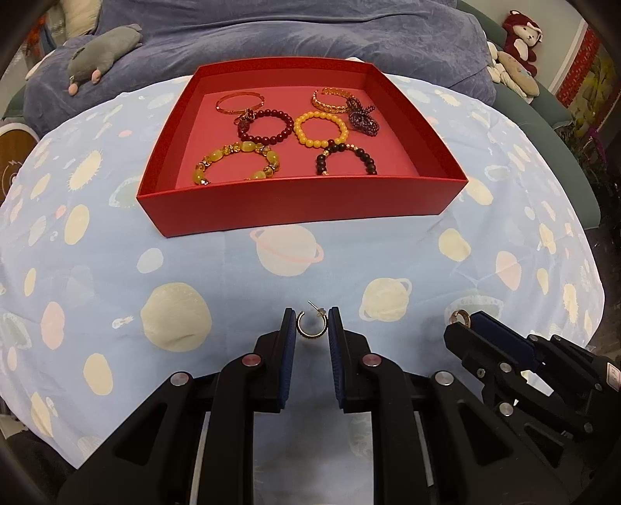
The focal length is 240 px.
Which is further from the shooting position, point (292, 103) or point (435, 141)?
point (292, 103)

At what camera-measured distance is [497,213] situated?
8.56 inches

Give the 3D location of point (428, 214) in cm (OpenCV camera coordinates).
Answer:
(10.5, -3.4, 19.5)

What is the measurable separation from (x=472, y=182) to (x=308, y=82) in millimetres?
256

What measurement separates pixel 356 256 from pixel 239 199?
0.090 metres

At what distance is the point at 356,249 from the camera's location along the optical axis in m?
0.174

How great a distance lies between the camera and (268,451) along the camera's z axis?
4.20 inches

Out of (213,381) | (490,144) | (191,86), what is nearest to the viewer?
(213,381)

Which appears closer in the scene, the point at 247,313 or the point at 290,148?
the point at 247,313

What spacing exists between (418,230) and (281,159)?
0.138 metres

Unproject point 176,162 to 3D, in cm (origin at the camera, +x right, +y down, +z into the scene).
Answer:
(-12.2, -8.1, 18.1)

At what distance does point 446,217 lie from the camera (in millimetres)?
199

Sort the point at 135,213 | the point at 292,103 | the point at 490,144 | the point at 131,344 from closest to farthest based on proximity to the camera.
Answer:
the point at 131,344 → the point at 135,213 → the point at 292,103 → the point at 490,144

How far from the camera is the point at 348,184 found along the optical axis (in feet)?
0.473

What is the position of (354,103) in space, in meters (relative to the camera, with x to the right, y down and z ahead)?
(0.052, -0.178, 0.243)

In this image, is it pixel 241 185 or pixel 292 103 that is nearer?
pixel 241 185

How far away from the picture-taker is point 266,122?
0.233m

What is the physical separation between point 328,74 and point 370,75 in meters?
0.059

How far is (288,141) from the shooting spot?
0.721 ft

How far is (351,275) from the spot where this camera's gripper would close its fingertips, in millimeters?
48

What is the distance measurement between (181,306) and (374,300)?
0.132 meters

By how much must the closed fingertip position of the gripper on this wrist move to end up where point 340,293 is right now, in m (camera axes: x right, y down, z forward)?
(0.020, -0.007, 0.028)

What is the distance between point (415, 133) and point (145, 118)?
34.3 cm

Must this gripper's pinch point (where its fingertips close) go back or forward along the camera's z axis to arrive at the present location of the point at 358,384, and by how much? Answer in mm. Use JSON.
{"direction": "back", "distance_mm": 60}

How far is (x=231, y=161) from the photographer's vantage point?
0.200 metres

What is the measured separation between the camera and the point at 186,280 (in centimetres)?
14.9

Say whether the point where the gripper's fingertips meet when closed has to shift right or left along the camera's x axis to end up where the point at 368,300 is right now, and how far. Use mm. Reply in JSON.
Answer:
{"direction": "right", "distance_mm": 39}
